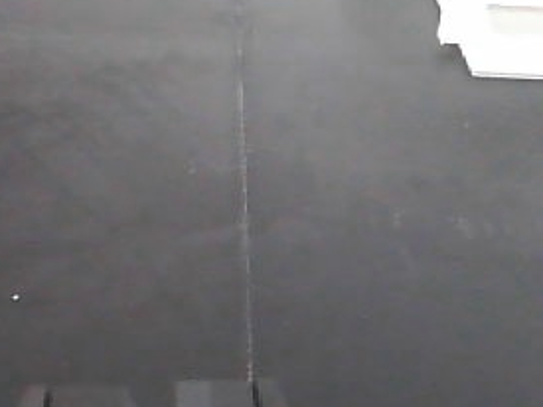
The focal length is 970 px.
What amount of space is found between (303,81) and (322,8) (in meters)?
0.122

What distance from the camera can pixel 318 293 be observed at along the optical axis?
0.400m

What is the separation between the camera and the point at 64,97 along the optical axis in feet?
1.750

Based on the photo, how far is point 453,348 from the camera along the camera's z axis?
0.380 meters

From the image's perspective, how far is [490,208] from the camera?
0.471 meters

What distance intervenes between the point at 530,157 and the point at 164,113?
19.0 cm

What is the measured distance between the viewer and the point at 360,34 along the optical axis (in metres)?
0.643

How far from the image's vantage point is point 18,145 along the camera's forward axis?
484mm

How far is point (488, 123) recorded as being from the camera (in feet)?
1.799

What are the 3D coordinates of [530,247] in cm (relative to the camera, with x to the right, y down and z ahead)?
(11.2, 2.0, 44.5)

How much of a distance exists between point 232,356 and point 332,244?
9.1cm

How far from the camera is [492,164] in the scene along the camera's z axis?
1.667 feet

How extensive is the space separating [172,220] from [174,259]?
1.21 inches

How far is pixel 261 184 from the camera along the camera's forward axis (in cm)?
47.0

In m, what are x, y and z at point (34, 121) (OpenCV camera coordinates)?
(-0.126, -0.044, 0.507)

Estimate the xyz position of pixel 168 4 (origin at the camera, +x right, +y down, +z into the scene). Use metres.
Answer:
(-0.070, -0.136, 0.664)

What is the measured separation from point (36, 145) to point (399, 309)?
20.5 centimetres

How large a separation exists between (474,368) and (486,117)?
0.707 ft
